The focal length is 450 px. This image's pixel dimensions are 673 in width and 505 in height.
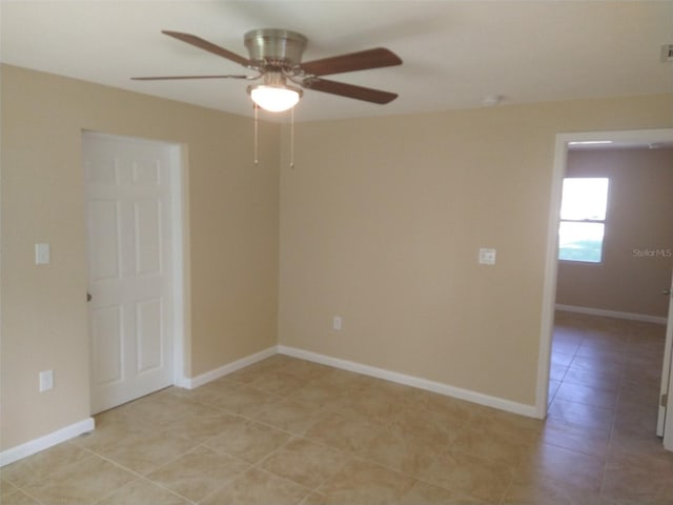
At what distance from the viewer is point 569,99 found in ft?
10.5

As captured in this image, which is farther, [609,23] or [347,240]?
[347,240]

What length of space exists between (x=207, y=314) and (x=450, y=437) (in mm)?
2239

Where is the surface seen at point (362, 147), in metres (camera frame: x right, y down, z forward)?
(0.24, -0.96, 4.16)

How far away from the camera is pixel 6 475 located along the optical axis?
8.64 feet

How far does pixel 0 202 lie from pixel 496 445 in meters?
3.47

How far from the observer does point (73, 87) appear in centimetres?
290

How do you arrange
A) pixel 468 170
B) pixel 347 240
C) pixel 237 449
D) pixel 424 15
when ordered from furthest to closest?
1. pixel 347 240
2. pixel 468 170
3. pixel 237 449
4. pixel 424 15

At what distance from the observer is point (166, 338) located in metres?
3.89

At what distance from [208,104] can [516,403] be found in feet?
11.3

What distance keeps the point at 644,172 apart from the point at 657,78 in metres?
4.44

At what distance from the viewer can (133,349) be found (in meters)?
3.61

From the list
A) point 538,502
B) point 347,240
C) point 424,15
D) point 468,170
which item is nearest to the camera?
point 424,15

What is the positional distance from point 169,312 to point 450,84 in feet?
9.37

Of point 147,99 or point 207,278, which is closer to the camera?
point 147,99

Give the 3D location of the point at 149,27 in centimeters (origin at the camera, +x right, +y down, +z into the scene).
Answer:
(-82, -99, 200)

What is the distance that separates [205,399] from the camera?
3.72 metres

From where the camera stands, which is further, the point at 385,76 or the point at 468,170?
the point at 468,170

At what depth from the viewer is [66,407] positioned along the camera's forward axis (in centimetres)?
303

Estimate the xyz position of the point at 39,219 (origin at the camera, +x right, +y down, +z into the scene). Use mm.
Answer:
(-1827, -204, 2789)

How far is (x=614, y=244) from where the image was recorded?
6.64 m

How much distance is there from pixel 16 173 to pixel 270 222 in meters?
2.30

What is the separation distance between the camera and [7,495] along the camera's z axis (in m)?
2.46
